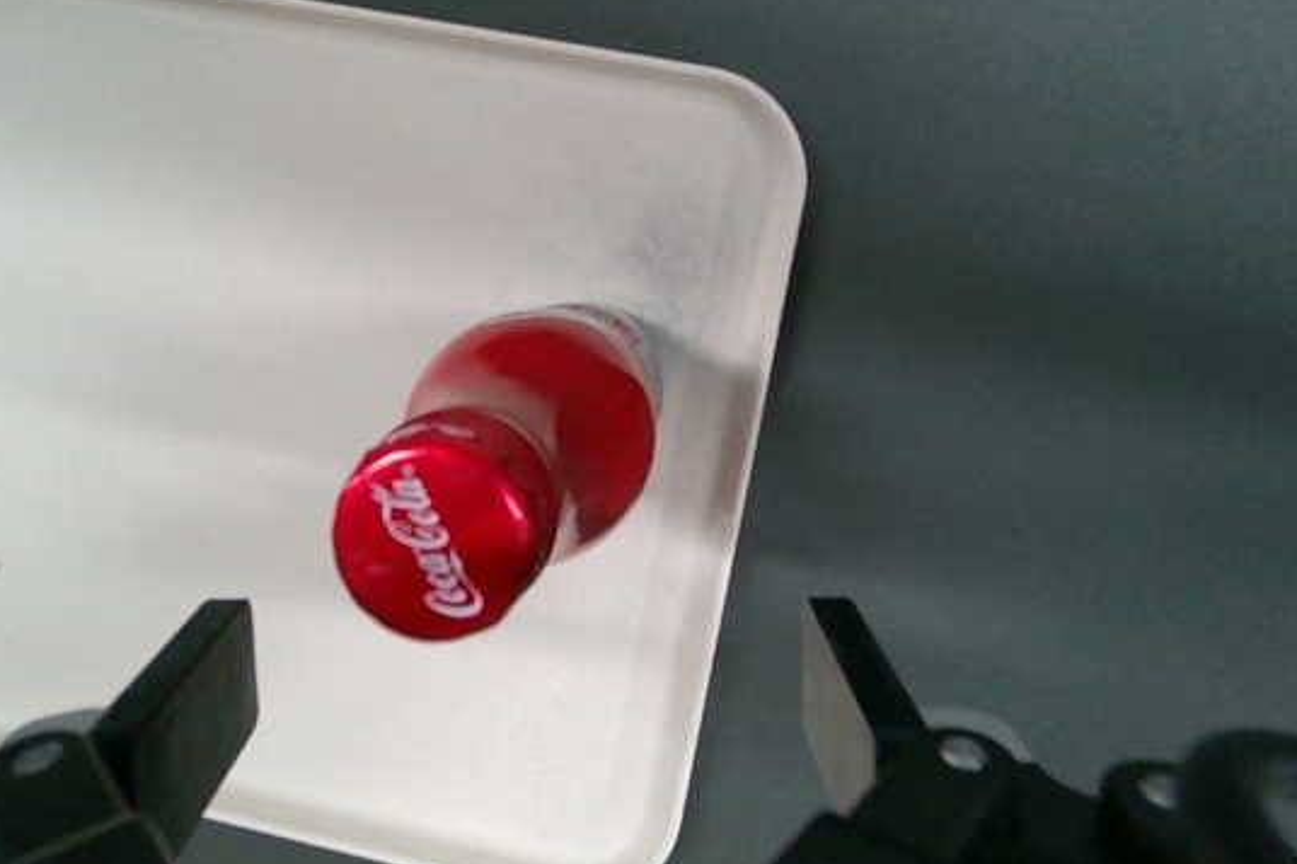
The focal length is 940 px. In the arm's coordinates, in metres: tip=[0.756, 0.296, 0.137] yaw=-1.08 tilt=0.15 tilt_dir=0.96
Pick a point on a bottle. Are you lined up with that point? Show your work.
Bottle: at (521, 451)
Where the gripper would land: (582, 463)
Offset right in the picture ≈ 0.005 m (measured parallel to the ground, though from here the point appears left of the landing spot)
Offset up in the picture ≈ 0.033 m
Picture right, in the arm's axes = (cos(yaw), sin(yaw)) = (cos(-1.08), sin(-1.08)) = (0.471, -0.882)
Picture up, in the arm's axes = (-sin(yaw), cos(yaw)) = (0.882, 0.471)
Move = offset right × picture right + offset up × picture up = 0.005 × (0.471, -0.882) + 0.033 × (0.882, 0.471) = (0.031, 0.011) m
New position = tip + move = (0.756, 0.296) + (0.031, 0.011) = (0.787, 0.307) m
Distance to move = √(0.031² + 0.011²) = 0.033 m
Lined up (within 0.02 m)? 0.033 ≥ 0.02, so no
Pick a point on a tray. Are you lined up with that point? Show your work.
Tray: at (143, 235)
Where the gripper would land: (582, 463)
Offset right in the picture ≈ -0.146 m
Offset up in the picture ≈ 0.078 m
Picture right, in the arm's axes = (cos(yaw), sin(yaw)) = (cos(-1.08), sin(-1.08)) = (0.471, -0.882)
Picture up, in the arm's axes = (-sin(yaw), cos(yaw)) = (0.882, 0.471)
Move = offset right × picture right + offset up × picture up = -0.146 × (0.471, -0.882) + 0.078 × (0.882, 0.471) = (0.000, 0.166) m
New position = tip + move = (0.756, 0.296) + (0.000, 0.166) = (0.756, 0.462) m
Distance to move = √(0.000² + 0.166²) = 0.166 m
Lined up (within 0.02 m)? 0.166 ≥ 0.02, so no
